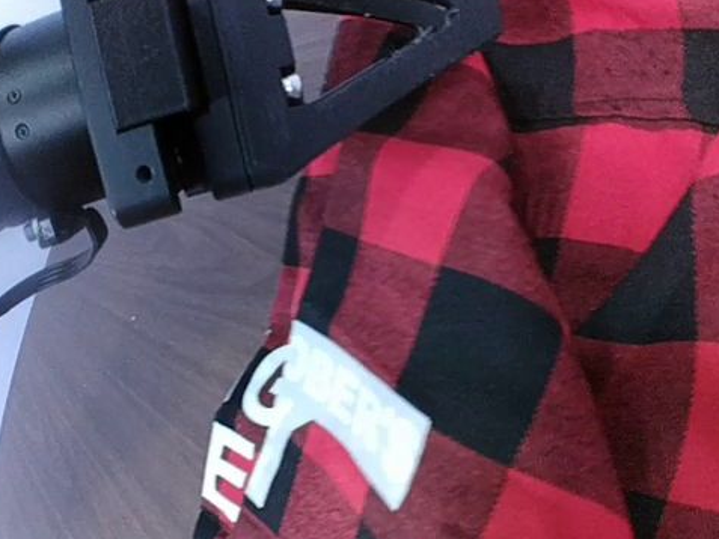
please estimate depth for pixel <386, 475>
Measure in mm. Roughly is fine. Write numbers in words. one hundred twenty-seven millimetres
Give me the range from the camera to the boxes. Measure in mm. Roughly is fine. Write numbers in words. can't see any boxes
What distance is pixel <465, 325> from the camera at? Measure in mm. Roughly is fine. Write numbers in words. one hundred twenty-four millimetres
Quick one: depth of the white label? Measure in mm. Roughly is fine. Write numbers in words. one hundred thirty-five millimetres
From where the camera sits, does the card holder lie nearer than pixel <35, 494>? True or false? not in this picture
